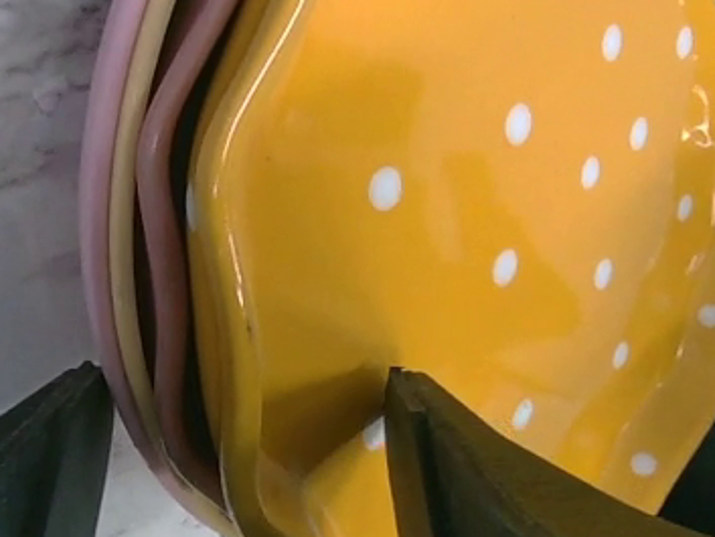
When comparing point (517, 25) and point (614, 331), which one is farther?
point (614, 331)

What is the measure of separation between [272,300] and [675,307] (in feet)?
0.491

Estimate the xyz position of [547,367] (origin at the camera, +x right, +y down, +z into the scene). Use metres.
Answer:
(0.045, 0.024, 0.195)

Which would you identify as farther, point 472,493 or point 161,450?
point 161,450

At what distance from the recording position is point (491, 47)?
0.500ft

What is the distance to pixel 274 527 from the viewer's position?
125 mm

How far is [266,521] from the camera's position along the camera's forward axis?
12.4 centimetres

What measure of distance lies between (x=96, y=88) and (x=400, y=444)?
7.5cm

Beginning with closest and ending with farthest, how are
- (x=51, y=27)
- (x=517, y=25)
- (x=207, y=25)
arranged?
(x=207, y=25), (x=51, y=27), (x=517, y=25)

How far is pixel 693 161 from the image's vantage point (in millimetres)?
223

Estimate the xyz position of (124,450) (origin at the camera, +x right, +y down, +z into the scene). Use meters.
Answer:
(-0.053, 0.042, 0.176)

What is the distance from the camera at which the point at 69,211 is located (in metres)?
0.148

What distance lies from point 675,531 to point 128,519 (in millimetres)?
140

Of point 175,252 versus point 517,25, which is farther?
point 517,25

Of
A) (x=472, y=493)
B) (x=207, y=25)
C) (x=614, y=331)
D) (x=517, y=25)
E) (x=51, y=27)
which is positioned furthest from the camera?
(x=614, y=331)

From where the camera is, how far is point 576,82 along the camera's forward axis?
17.4cm

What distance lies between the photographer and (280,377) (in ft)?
0.434

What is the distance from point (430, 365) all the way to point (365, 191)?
43mm

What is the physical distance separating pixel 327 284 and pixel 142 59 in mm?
48

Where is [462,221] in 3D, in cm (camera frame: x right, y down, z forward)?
(2.0, -0.9, 15.9)

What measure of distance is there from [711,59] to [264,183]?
0.148 m

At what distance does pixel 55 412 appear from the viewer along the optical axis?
0.112m

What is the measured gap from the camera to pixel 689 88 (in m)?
0.211
